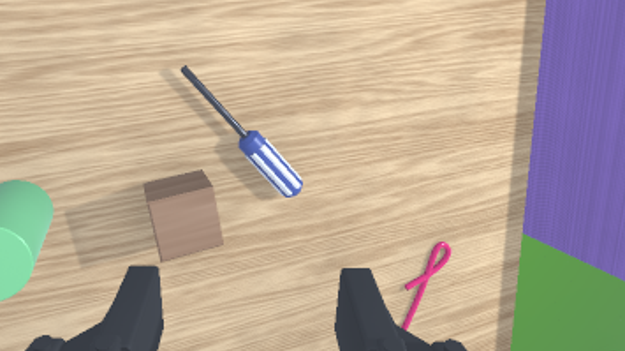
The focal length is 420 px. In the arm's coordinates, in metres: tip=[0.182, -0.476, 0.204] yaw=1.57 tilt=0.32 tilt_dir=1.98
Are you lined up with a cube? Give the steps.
Cube: pixel (183, 214)
Spot straight below the gripper: (195, 193)
Gap right in the picture ≈ -0.007 m
Gap up in the picture ≈ -0.012 m
Picture right, in the arm's axes = (cos(yaw), sin(yaw)) = (cos(1.57), sin(1.57)) = (0.001, 1.000)
Picture up, in the arm's axes = (-sin(yaw), cos(yaw)) = (-1.000, 0.001)
Move = gap right · picture right + gap up · picture up = -0.007 · (0.001, 1.000) + (-0.012) · (-1.000, 0.001) = (0.012, -0.007) m
Target = tip + move = (0.182, -0.476) + (0.012, -0.007) = (0.194, -0.483) m
Length of the move = √(0.012² + (-0.007)²) = 0.014 m
Lined up (within 0.02 m)? 0.014 < 0.02, so yes
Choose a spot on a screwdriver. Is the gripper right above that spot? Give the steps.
Screwdriver: pixel (256, 147)
Spot straight below the gripper: (195, 193)
Gap right in the picture ≈ 0.042 m
Gap up in the picture ≈ 0.020 m
Picture right, in the arm's axes = (cos(yaw), sin(yaw)) = (cos(1.57), sin(1.57)) = (0.001, 1.000)
Picture up, in the arm's axes = (-sin(yaw), cos(yaw)) = (-1.000, 0.001)
Move = gap right · picture right + gap up · picture up = 0.042 · (0.001, 1.000) + 0.020 · (-1.000, 0.001) = (-0.020, 0.042) m
Target = tip + move = (0.182, -0.476) + (-0.020, 0.042) = (0.162, -0.434) m
Length of the move = √((-0.020)² + 0.042²) = 0.047 m
Lined up (within 0.02 m)? 0.047 ≥ 0.02, so no
